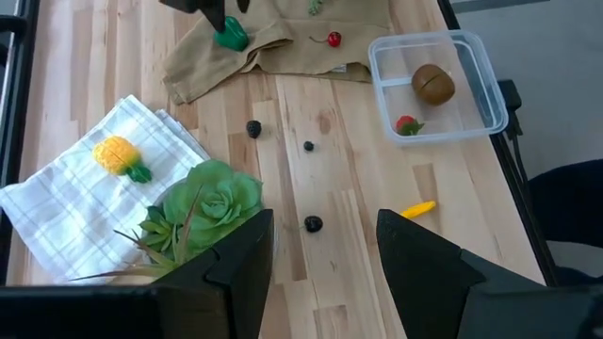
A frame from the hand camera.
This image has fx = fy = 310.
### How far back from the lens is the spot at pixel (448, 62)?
Around 51.3 centimeters.

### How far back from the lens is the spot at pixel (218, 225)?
Around 28.5 centimeters.

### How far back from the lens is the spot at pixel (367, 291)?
Around 40.8 centimeters.

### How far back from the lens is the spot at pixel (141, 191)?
Around 42.8 centimeters.

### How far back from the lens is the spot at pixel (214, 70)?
Around 50.4 centimeters.

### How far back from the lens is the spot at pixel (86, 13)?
Around 55.3 centimeters.

